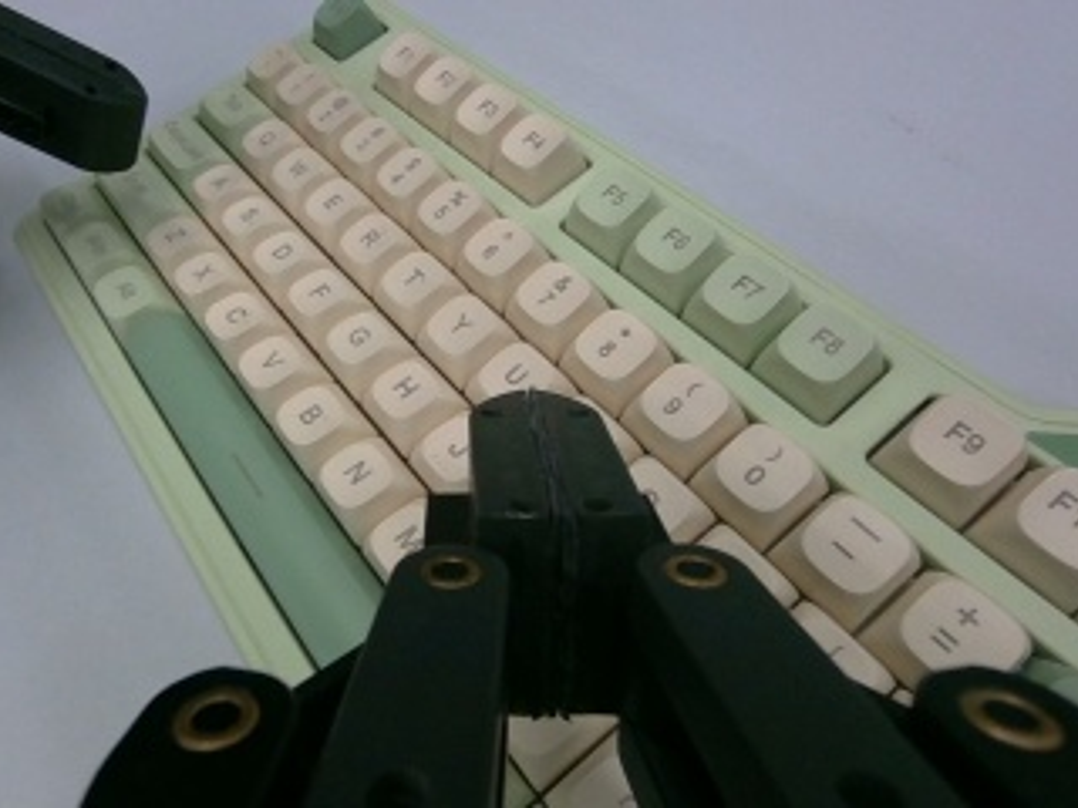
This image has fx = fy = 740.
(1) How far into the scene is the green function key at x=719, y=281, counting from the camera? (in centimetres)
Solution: ~14.9 centimetres.
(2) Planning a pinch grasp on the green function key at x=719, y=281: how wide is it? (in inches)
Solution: ~0.7 inches.
